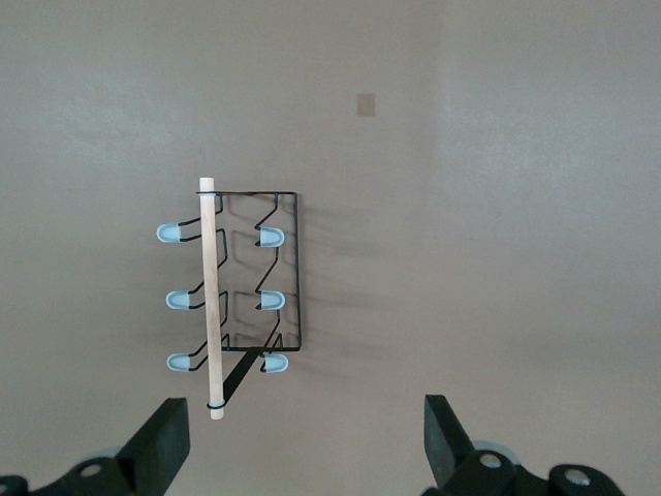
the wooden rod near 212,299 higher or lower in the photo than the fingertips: higher
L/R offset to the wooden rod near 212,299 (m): 0.110 to the left
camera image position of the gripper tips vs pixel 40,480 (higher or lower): higher
